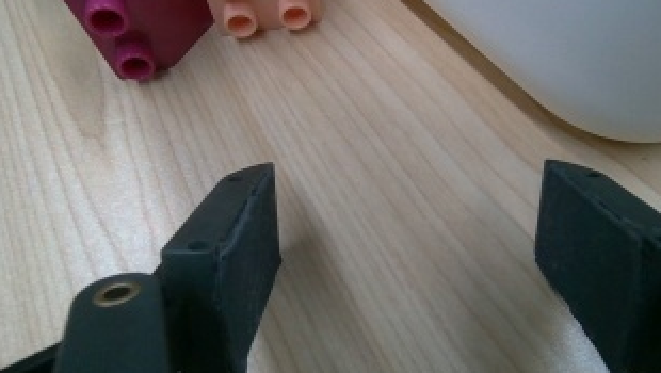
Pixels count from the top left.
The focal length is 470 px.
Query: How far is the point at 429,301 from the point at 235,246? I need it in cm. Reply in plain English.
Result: The real-world distance between the point at 429,301 and the point at 235,246 is approximately 5.2 cm.
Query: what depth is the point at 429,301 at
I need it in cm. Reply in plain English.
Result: From the lens, the point at 429,301 is about 10.2 cm away.
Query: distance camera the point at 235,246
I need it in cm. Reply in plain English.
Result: The estimated depth of the point at 235,246 from the camera is 6.7 cm.
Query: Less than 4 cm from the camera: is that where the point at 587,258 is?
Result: no
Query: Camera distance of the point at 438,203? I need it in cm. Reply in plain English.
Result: The distance between the lens and the point at 438,203 is 11.3 cm.
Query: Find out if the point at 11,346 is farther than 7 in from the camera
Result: no
